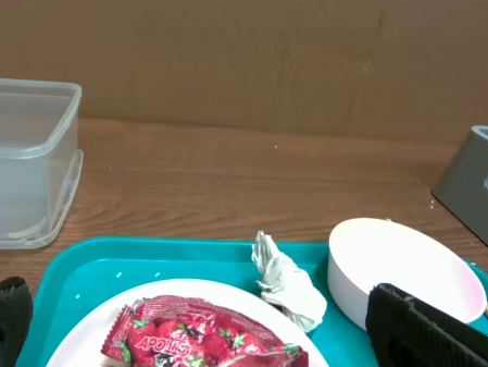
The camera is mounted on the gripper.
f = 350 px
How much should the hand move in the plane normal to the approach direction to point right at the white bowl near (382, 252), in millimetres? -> Shift 175 mm right and 146 mm down.
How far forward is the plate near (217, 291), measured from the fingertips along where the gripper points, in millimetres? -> 140 mm or so.
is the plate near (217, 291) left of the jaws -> No.
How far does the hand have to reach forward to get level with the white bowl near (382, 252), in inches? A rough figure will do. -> Close to 8 in.
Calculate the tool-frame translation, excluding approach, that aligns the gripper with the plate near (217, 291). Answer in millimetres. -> The gripper should go 14 mm right and 137 mm down.
